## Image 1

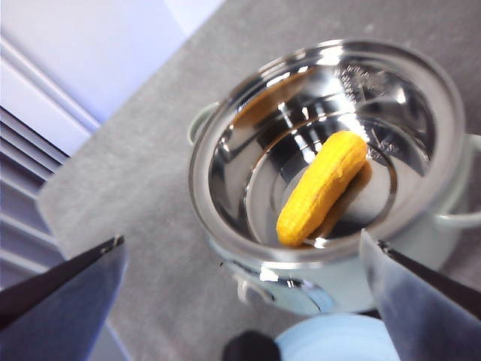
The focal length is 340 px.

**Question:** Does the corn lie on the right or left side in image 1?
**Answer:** right

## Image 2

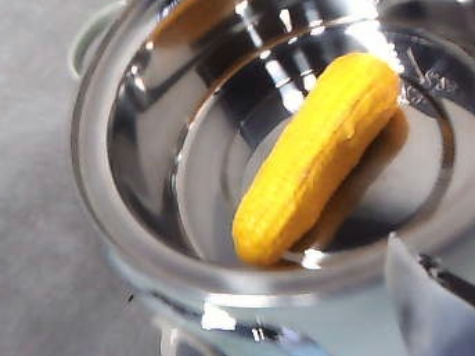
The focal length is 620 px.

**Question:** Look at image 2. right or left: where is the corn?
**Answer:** right

